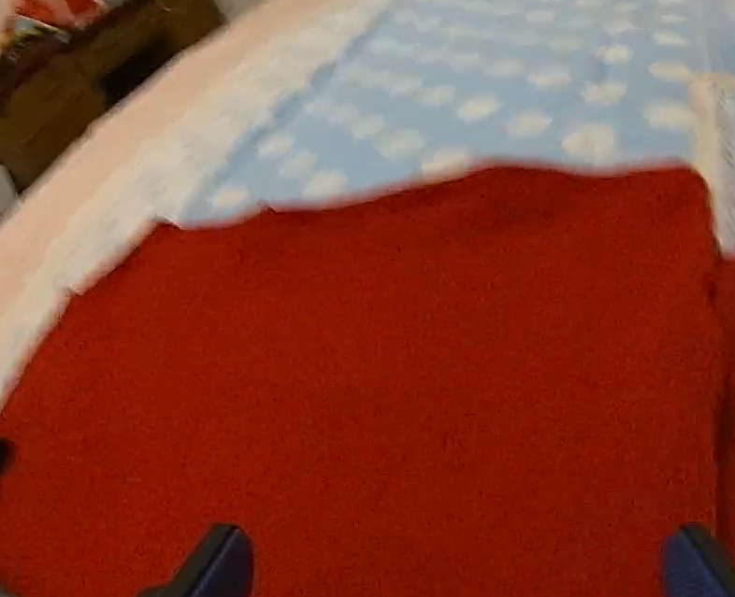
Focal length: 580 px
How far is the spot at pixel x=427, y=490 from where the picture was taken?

It's about 176 mm away.

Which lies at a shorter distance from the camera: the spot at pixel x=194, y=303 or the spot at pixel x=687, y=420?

That would be the spot at pixel x=687, y=420.

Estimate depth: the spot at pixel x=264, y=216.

Looks like 360 mm.

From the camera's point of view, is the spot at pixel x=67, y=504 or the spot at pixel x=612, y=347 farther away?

The spot at pixel x=67, y=504 is the more distant one.

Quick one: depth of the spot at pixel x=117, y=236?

497 mm from the camera.

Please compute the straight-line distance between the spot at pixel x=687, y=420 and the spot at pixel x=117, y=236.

It's about 487 mm.

